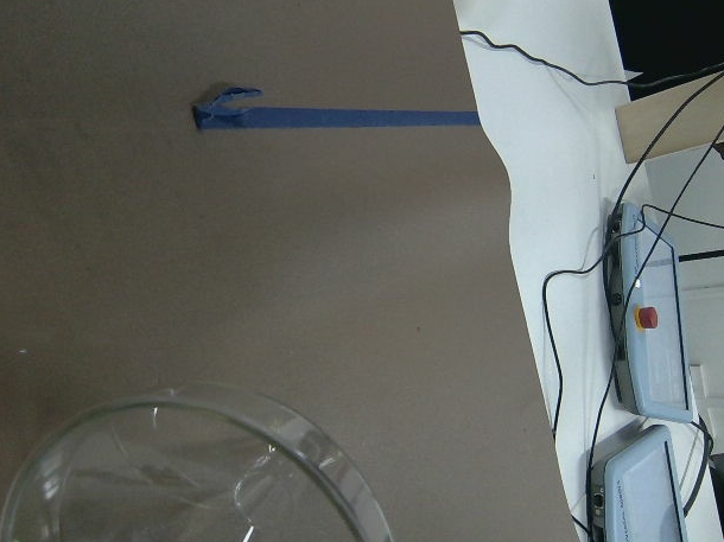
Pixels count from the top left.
[request] which is nearer, the spot at pixel column 640, row 370 or the spot at pixel column 392, row 204
[reply] The spot at pixel column 392, row 204
[request] What's the camera depth reading for the spot at pixel column 372, row 89? [centimeters] Roughly is fine. Spell it out.
[reply] Thirty-one centimetres
[request] How far is the spot at pixel column 208, row 259 from me, looking through this camera? [centimeters] Roughly is fine. Spell it out.
[reply] Twenty-two centimetres
[request] Which is at less depth: the spot at pixel column 160, row 179 or the spot at pixel column 509, row 141?
[reply] The spot at pixel column 160, row 179
[request] The spot at pixel column 305, row 331 is how far from the camera? [centimeters] Roughly is fine. Spell it out.
[reply] Twenty-five centimetres
[request] What is the distance between the spot at pixel column 509, row 141 and the spot at pixel column 305, row 331, measured point to point? [centimeters] Roughly is fine. Spell it out.
[reply] Forty-six centimetres
